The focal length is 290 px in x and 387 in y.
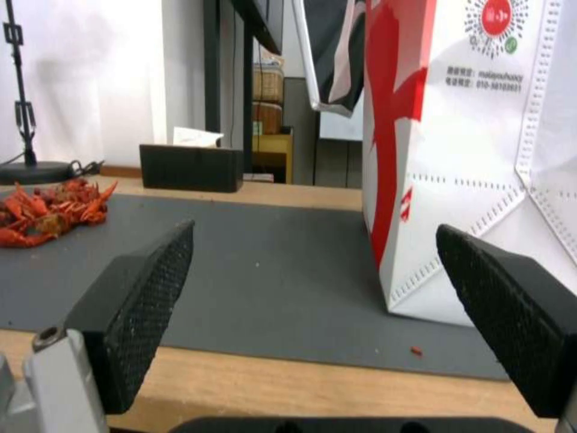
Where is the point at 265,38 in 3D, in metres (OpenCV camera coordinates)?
(-0.107, -0.612, 1.306)

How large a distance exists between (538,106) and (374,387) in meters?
0.228

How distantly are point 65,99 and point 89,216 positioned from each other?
1.938 feet

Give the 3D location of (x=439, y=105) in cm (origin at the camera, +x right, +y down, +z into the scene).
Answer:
(13.0, -7.4, 25.1)

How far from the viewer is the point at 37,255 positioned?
35.3 centimetres

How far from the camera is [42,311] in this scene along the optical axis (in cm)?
26.1

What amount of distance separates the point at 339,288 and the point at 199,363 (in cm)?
16.6

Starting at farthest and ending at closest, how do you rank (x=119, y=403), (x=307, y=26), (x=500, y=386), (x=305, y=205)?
(x=307, y=26), (x=305, y=205), (x=500, y=386), (x=119, y=403)

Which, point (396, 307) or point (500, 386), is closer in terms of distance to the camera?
point (500, 386)

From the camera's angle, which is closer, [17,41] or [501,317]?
[501,317]

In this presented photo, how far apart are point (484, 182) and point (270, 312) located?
21.7 centimetres

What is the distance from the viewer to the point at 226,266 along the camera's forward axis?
35.9 cm

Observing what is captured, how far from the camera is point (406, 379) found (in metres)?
0.214

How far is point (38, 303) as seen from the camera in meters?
0.271

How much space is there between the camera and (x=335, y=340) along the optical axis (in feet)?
0.810

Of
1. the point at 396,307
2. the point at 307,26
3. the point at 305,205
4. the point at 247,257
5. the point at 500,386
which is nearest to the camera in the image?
the point at 500,386

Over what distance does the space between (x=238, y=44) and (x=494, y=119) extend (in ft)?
4.005

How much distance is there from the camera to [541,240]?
26.8 cm

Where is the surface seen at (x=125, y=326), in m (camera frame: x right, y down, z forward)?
(-0.041, 0.020, 0.072)

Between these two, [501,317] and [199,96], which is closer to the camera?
[501,317]

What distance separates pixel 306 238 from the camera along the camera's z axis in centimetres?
45.9

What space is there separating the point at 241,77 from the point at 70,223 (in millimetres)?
1035

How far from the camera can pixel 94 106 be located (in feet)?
2.750
